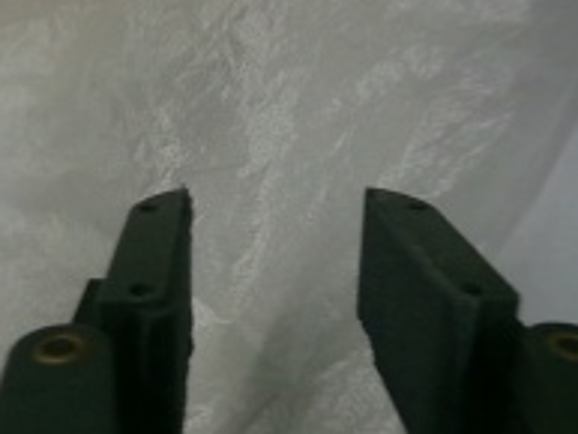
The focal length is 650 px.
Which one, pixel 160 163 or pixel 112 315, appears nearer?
pixel 112 315

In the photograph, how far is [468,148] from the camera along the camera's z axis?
0.15 m

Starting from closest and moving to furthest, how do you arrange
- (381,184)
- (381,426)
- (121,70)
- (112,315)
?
(112,315) < (381,426) < (381,184) < (121,70)

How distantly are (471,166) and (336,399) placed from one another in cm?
6.1

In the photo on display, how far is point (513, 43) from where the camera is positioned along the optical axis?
0.541ft

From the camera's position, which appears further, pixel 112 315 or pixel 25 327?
pixel 25 327

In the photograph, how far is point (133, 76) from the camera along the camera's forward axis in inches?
6.82

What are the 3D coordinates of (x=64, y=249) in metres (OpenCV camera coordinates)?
(-0.055, 0.008, 0.154)

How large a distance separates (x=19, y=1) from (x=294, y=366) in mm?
139

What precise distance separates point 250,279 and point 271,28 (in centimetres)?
7.1

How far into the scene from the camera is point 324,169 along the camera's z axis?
15.6 cm

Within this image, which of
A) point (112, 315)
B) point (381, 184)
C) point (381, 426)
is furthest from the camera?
point (381, 184)

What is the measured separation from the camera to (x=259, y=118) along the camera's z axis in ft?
0.54

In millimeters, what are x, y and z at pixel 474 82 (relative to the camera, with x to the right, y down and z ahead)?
(44, -33, 162)

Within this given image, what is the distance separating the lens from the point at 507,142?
15.4 centimetres

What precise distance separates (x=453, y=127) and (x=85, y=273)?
0.307 feet

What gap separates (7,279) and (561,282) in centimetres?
12.4

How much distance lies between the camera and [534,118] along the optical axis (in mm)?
156

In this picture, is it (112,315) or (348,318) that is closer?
(112,315)

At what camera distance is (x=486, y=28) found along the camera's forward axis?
0.550ft

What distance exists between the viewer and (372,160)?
0.510 feet

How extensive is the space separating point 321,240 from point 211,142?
1.52 inches

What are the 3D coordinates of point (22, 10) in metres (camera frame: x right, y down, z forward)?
(-0.081, -0.063, 0.189)
